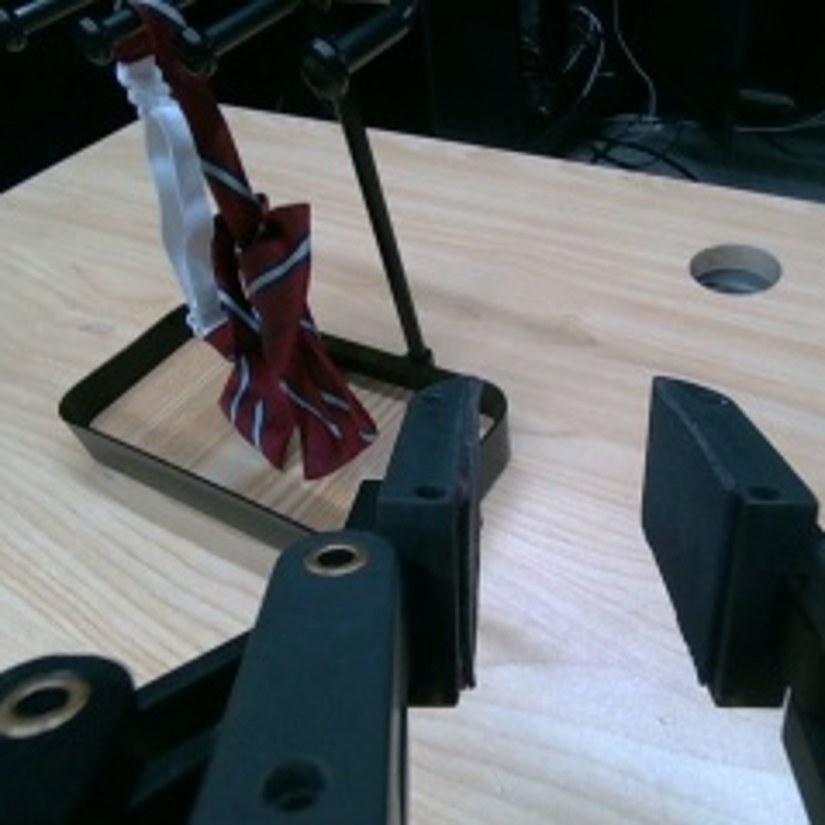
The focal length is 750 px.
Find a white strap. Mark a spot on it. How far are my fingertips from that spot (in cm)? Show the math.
Where the fingertips would meet: pixel (562, 457), depth: about 11.2 cm
White strap: pixel (177, 167), depth: about 26.6 cm
Forward = object depth - fingertip depth = 26.6 - 11.2 = 15.4 cm
Right of the fingertips: about -12.4 cm
Down from the fingertips: about -9.4 cm
Straight-line distance = sqrt(forward^2 + right^2 + down^2) = sqrt(15.4^2 + (-12.4)^2 + (-9.4)^2) = 21.9 cm
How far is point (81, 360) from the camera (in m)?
0.421
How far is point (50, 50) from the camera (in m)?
1.054
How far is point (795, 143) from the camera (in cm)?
189.1
